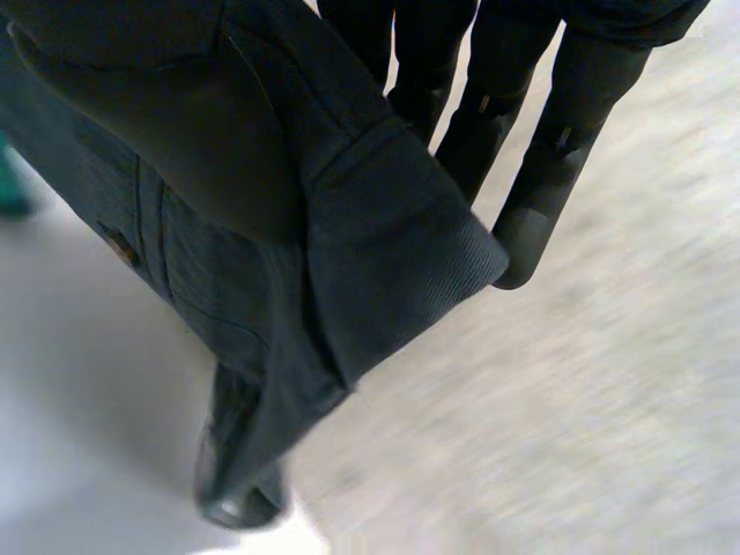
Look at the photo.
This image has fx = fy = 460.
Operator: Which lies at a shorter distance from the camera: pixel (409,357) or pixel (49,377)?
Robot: pixel (49,377)
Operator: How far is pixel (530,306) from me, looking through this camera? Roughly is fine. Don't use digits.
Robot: fifty-one centimetres
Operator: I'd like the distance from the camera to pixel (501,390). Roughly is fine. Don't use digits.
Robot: fifty centimetres
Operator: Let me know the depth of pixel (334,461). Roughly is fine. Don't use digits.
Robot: fifty-two centimetres
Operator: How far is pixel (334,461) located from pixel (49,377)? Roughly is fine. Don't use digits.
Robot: thirty centimetres
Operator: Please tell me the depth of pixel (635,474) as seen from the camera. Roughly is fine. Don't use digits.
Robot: forty-five centimetres
